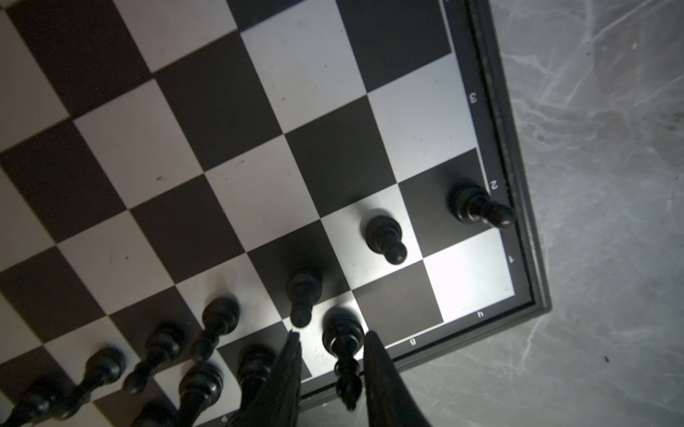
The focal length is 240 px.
[INFO] the point at (186,329) vs the point at (151,97) closest: the point at (151,97)
[INFO] distance camera to the point at (269,130): 95 mm
[INFO] the point at (589,328) z-depth: 148 mm
[INFO] range to the point at (262,273): 108 mm
[INFO] lens-to-point at (341,30) distance: 88 mm
